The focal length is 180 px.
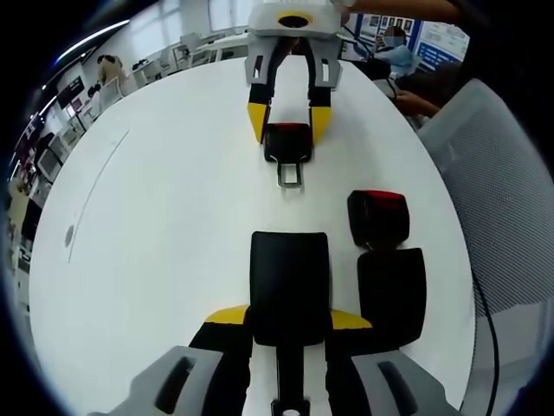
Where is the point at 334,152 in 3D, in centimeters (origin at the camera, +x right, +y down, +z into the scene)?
(5.6, -7.8, 19.4)

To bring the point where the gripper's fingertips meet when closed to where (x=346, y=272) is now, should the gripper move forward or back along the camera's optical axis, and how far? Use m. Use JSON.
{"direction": "forward", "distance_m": 0.022}

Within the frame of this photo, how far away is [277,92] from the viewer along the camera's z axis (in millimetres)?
263

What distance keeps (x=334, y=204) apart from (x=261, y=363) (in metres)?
0.148

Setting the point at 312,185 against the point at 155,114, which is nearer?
the point at 312,185

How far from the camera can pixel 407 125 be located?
0.787 ft

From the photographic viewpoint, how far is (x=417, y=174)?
0.187 meters

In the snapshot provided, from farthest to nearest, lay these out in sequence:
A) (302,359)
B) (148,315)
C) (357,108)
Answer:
(357,108) → (148,315) → (302,359)

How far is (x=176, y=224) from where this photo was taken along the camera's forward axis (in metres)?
0.153

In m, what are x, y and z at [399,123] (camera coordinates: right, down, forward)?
(0.198, -0.169, 0.239)

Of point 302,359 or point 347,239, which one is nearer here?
point 302,359

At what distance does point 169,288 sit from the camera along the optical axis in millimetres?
128

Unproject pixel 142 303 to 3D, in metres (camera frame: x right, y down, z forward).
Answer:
(-0.133, 0.076, 0.119)

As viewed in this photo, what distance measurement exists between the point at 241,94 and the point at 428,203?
336 millimetres

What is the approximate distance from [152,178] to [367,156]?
26.4 centimetres

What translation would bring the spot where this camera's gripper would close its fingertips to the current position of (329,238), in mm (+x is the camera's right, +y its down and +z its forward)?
(33, -44, 34)

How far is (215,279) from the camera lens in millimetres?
134

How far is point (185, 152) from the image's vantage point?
0.644ft

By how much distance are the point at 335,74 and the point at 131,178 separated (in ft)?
0.930

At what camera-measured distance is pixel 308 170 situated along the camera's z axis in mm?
181

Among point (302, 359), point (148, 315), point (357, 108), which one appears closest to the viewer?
point (302, 359)

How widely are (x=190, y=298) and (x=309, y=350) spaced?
0.102 metres

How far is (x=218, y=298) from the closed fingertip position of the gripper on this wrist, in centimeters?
5.7

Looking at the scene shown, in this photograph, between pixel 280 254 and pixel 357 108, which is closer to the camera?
pixel 280 254

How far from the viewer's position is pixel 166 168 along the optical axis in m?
0.185

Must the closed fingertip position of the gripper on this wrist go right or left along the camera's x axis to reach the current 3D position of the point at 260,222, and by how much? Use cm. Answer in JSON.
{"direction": "left", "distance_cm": 2.4}
